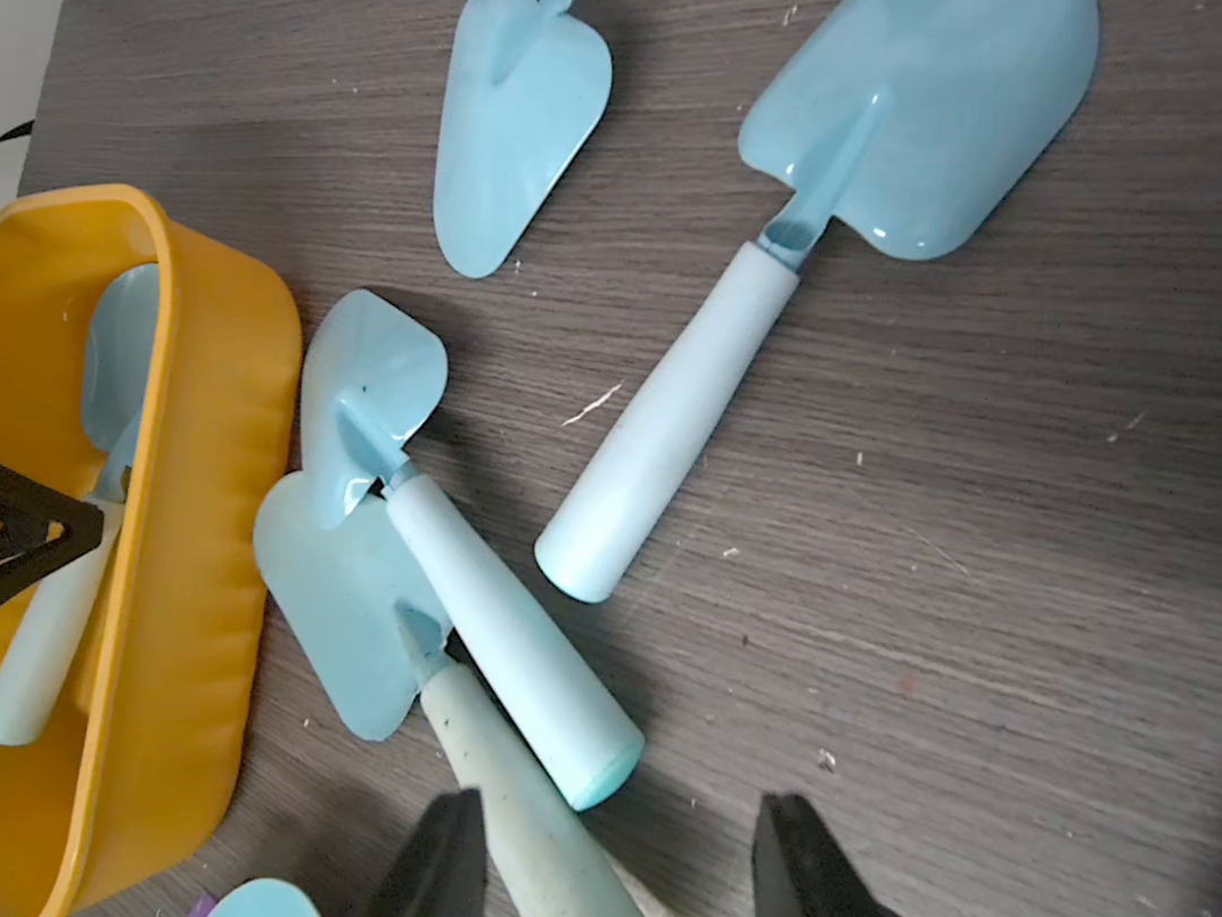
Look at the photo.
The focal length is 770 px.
Should a gripper that must stay clear of the blue shovel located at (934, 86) avoid moving left from the pale shovel handle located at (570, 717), as seen by the camera?
1) no 2) yes
=> 1
From this camera angle, which side of the pale shovel handle should you avoid searching to find the blue shovel: left or right?
1) left 2) right
=> 1
